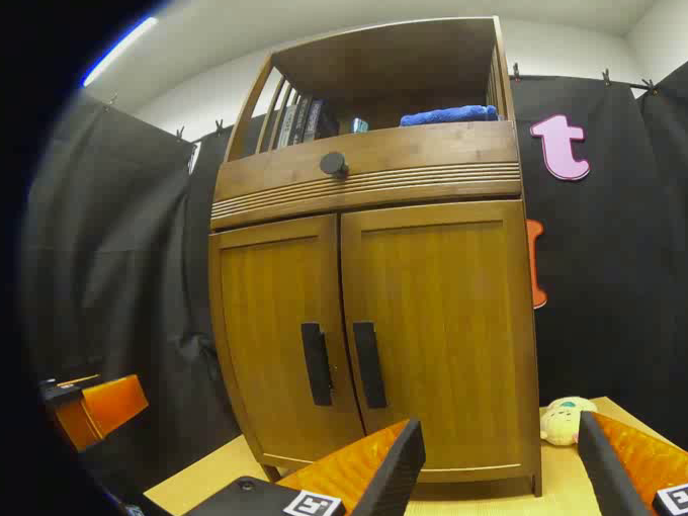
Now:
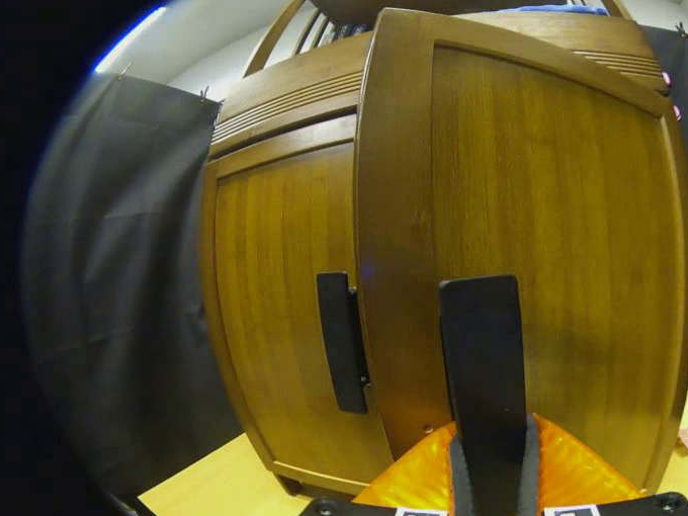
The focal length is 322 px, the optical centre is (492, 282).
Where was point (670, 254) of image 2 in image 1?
[509, 307]
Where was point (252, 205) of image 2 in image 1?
[250, 272]
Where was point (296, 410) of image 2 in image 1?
[283, 410]
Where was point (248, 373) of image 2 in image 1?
[249, 386]
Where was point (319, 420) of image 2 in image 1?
[299, 416]
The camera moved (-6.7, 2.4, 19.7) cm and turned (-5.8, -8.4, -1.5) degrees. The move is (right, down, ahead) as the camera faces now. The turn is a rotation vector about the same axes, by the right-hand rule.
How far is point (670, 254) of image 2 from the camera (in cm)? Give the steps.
Match in image 1: (509, 307)
Lens distortion: too large to triangulate
Depth ≈ 25.4 cm
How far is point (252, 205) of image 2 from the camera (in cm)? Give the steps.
Match in image 1: (250, 272)
Lens distortion: too large to triangulate
Depth ≈ 26.3 cm
